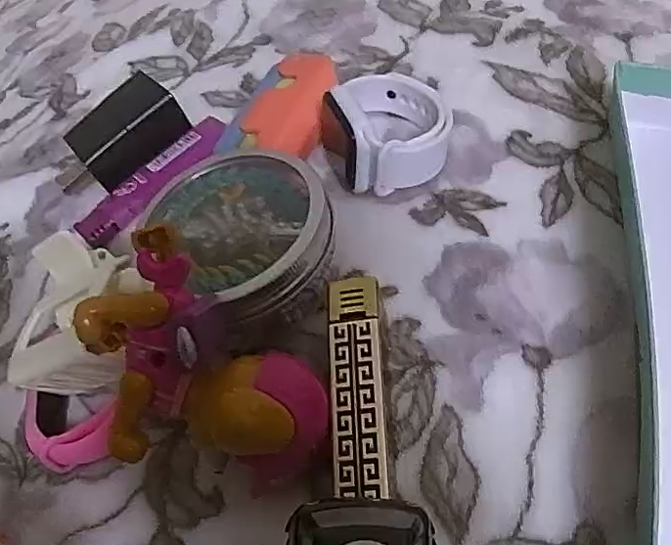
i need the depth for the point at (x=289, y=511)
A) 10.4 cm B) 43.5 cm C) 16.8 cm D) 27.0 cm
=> C
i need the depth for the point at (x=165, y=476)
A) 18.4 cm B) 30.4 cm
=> A
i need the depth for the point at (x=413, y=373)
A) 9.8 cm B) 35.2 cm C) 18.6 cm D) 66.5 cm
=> C
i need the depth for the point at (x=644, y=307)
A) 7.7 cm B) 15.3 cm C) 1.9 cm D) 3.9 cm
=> B
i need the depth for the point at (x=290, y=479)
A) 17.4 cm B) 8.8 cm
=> A
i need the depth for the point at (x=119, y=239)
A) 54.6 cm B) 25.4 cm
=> B
